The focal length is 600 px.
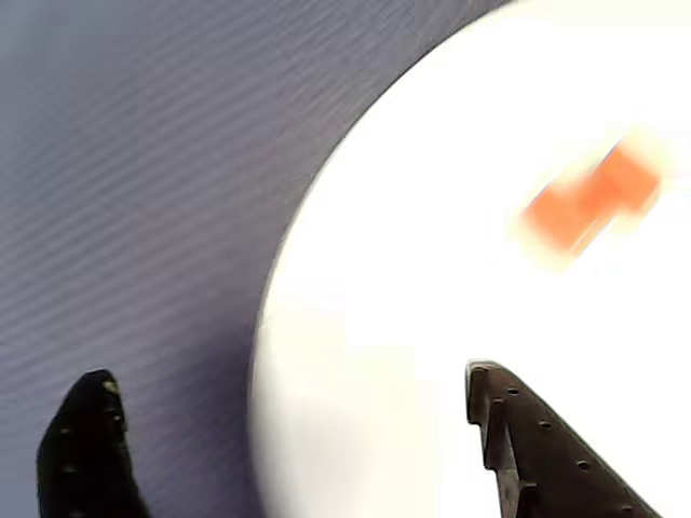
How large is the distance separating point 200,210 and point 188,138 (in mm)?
32

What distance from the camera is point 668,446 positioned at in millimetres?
198

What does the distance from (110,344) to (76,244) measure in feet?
0.16

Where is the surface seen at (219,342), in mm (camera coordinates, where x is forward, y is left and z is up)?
(216, 64, -33)

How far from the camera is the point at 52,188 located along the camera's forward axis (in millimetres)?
232

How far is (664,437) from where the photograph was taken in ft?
0.65

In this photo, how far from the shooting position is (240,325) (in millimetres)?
216

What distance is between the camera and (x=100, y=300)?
0.22 meters

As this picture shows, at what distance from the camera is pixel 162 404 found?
0.22 m

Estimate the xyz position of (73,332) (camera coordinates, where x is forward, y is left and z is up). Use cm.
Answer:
(22.3, 13.8, -3.4)

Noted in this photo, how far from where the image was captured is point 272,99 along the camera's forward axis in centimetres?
22.7

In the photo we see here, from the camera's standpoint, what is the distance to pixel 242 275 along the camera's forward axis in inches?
8.60

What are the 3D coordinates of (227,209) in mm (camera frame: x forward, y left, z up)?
(223, 63, 18)

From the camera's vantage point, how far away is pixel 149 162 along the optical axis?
0.750 ft
